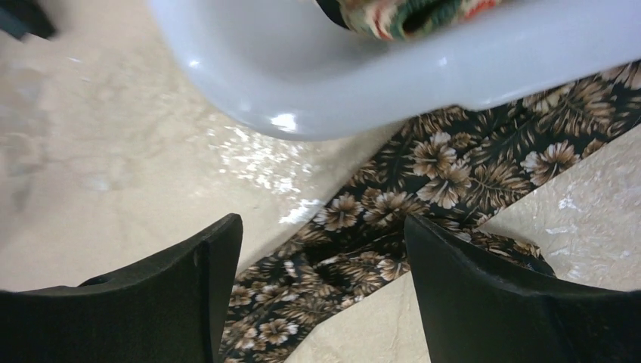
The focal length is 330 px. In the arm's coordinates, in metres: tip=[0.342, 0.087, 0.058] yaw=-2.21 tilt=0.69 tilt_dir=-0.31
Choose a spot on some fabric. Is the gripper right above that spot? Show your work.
Fabric: pixel (463, 162)
Going straight down, the gripper lands at: (339, 200)
Gap right in the image ≈ 0.063 m
Gap up in the image ≈ 0.022 m
Image right, in the arm's axes = (cos(yaw), sin(yaw)) = (cos(-2.21), sin(-2.21)) = (-0.597, -0.803)
Image up, in the arm's axes = (-sin(yaw), cos(yaw)) = (0.803, -0.597)
Move = gap right × image right + gap up × image up = 0.063 × (-0.597, -0.803) + 0.022 × (0.803, -0.597) = (-0.020, -0.064) m
Goal = tip + move = (0.342, 0.087) + (-0.020, -0.064) = (0.322, 0.023) m
Length of the move = √((-0.020)² + (-0.064)²) = 0.067 m
Lined up (within 0.02 m)? 0.067 ≥ 0.02, so no
